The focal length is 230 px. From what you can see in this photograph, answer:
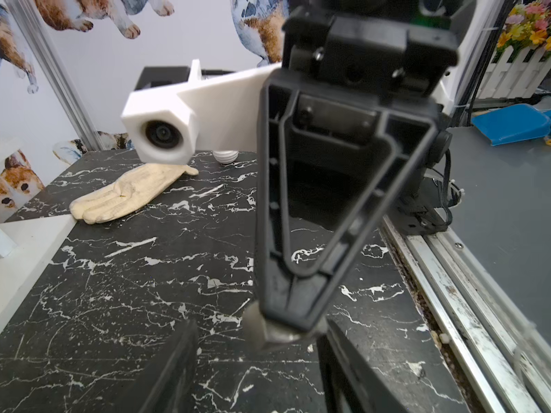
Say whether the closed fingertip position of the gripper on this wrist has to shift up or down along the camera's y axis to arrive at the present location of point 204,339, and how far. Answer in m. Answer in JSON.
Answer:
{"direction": "down", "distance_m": 0.094}

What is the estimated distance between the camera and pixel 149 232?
388 mm

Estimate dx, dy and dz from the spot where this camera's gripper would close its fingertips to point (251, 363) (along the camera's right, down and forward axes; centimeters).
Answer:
(-2.0, 10.6, 15.0)

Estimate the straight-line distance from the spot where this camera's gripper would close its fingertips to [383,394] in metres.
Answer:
0.047

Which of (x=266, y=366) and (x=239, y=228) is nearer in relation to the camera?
(x=266, y=366)

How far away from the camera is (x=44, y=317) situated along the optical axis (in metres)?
0.280

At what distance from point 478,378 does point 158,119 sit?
1.128 ft

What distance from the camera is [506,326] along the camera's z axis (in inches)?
10.73

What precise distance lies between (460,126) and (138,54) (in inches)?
33.92

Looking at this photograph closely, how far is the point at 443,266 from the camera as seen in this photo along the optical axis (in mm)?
338

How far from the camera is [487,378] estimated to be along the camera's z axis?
0.804 feet

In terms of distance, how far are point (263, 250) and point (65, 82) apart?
858 millimetres

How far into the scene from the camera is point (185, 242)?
1.214 ft

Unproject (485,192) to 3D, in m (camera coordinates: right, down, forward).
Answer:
(0.366, -0.023, 0.434)

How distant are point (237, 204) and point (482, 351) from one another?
36.4cm

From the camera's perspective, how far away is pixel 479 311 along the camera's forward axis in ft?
0.940

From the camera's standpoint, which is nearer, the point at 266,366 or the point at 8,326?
the point at 266,366

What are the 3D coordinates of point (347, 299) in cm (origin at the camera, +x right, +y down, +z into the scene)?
(8.7, 10.7, 29.7)

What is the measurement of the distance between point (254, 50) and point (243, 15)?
7.0 cm

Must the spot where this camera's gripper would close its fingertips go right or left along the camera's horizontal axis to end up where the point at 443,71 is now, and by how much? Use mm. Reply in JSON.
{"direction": "right", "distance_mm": 76}

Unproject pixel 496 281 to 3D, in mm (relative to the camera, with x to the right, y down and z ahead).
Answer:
(274, 87, 311)

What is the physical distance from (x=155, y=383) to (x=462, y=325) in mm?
332

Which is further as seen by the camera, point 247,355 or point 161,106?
point 247,355

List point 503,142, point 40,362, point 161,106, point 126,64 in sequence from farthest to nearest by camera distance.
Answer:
point 126,64 > point 503,142 > point 40,362 > point 161,106

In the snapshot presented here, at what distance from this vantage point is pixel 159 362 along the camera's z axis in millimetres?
68

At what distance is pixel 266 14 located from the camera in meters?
0.522

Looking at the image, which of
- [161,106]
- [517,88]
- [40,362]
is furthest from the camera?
[517,88]
